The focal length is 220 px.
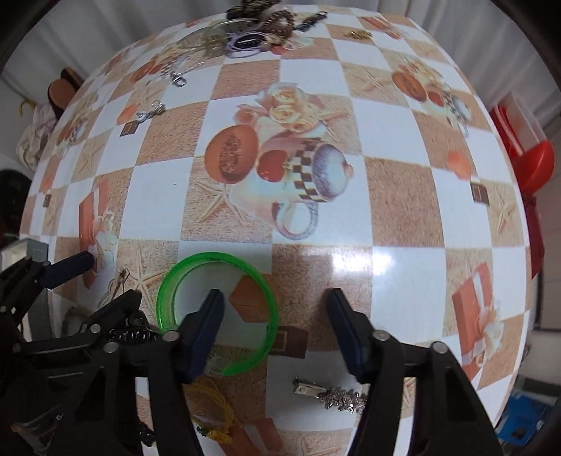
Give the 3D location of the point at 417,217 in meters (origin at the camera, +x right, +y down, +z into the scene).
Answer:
(0.101, -0.016, 0.129)

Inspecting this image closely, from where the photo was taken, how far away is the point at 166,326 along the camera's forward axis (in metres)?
0.12

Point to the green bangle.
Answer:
[168,291]

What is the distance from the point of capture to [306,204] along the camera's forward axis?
0.14m

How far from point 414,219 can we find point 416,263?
0.101 ft

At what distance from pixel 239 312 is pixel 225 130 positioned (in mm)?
137

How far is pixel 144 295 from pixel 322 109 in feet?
0.66

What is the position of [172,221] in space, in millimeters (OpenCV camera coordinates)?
(-74, -13, 143)

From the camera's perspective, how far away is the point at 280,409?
0.369 ft

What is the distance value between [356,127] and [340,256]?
10.4 cm

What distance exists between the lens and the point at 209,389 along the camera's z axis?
118mm

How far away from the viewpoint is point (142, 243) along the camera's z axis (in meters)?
0.14

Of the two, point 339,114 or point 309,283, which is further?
point 339,114

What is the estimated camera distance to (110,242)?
0.15 meters

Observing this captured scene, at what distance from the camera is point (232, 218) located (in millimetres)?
140

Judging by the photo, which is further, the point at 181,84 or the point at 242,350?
the point at 181,84

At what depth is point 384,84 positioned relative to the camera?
0.16 meters
